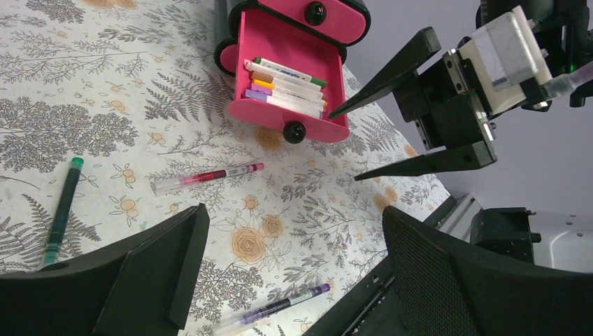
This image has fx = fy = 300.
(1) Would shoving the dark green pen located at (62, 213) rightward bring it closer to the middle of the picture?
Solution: yes
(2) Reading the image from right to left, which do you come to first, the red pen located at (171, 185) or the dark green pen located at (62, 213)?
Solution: the red pen
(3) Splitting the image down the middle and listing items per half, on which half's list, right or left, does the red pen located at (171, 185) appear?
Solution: left
